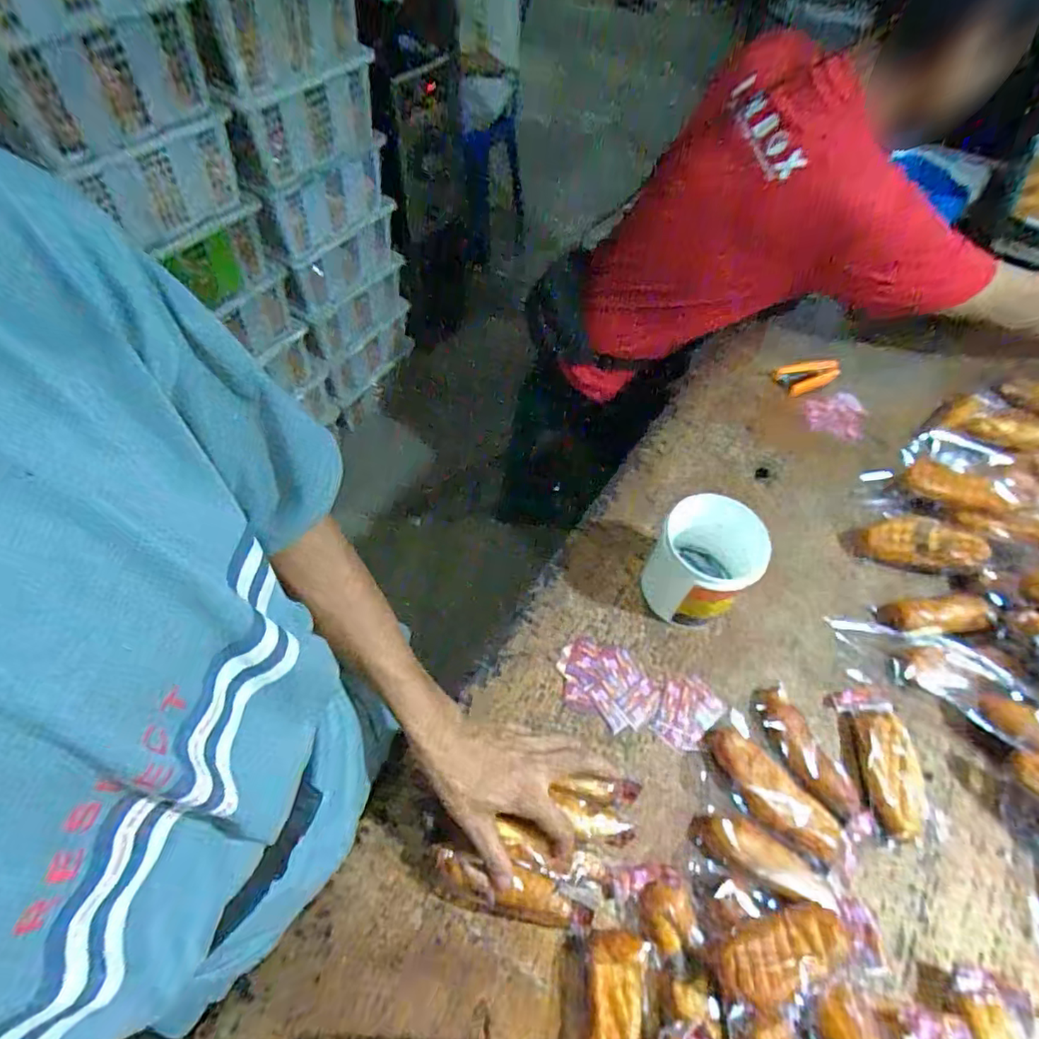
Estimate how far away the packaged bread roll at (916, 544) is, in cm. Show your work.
Endpoints: (845, 533), (989, 562)
Actual size ≈ 18.6 cm
Apparent size = √((989 − 845)² + (562 − 533)²) = 147 px
Focal length ≈ 570 px
Distance from the camera = focal length × actual size / apparent size = 570 × 18.6 / 147 = 72.1 cm
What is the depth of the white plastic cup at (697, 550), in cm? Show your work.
Endpoints: (646, 557), (771, 556)
Actual size ≈ 14.0 cm
Apparent size = √((771 − 646)² + (557 − 556)²) = 125 px
Distance from the camera = focal length × actual size / apparent size = 570 × 14.0 / 125 = 63.8 cm
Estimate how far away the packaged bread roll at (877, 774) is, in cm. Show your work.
Endpoints: (845, 689), (919, 836)
Actual size ≈ 17.2 cm
Apparent size = √((919 − 845)² + (836 − 689)²) = 165 px
Distance from the camera = focal length × actual size / apparent size = 570 × 17.2 / 165 = 59.4 cm
